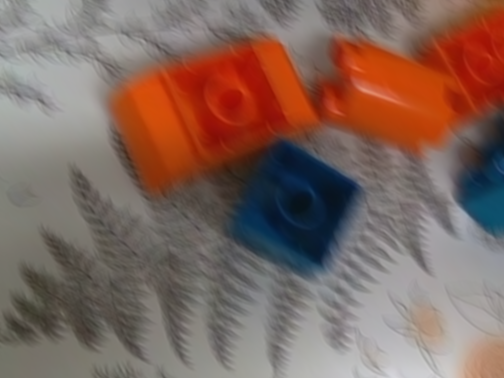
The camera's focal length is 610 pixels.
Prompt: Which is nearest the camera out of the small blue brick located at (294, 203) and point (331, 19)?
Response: The small blue brick located at (294, 203) sits closer.

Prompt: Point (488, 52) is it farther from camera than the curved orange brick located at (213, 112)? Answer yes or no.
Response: Yes.

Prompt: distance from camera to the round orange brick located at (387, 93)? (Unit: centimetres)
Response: About 19.7 centimeters.

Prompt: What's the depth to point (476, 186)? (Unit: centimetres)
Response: 21.6 centimeters, roughly.

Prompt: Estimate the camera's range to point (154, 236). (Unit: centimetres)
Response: It's roughly 19.8 centimeters from the lens.

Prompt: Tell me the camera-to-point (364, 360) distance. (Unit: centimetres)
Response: Maybe 20.3 centimeters.

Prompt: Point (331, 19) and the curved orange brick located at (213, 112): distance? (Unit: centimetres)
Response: I get 7.4 centimeters.

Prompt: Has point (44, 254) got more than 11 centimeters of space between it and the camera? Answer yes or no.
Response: Yes.

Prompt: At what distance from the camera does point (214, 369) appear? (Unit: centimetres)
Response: Its depth is about 19.2 centimeters.

